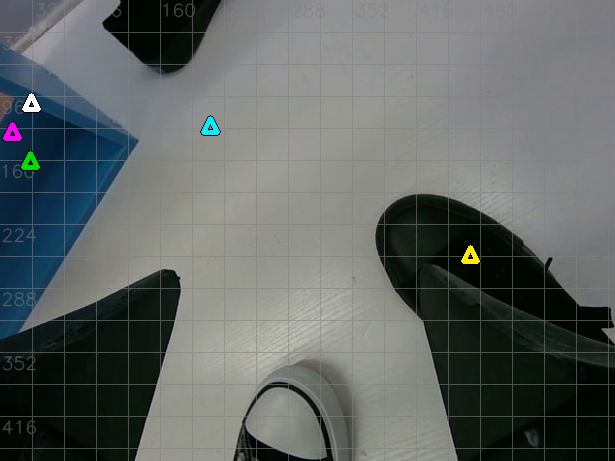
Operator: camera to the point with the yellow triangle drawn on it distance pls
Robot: 28.0 cm
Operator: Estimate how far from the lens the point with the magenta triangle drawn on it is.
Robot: 45.7 cm
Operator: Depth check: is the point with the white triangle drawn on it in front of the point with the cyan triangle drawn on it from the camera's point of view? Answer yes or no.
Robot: yes
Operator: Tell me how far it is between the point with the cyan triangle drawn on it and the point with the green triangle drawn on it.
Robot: 22.3 cm
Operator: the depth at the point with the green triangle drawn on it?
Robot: 46.9 cm
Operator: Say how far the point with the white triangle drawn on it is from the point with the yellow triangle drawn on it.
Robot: 35.5 cm
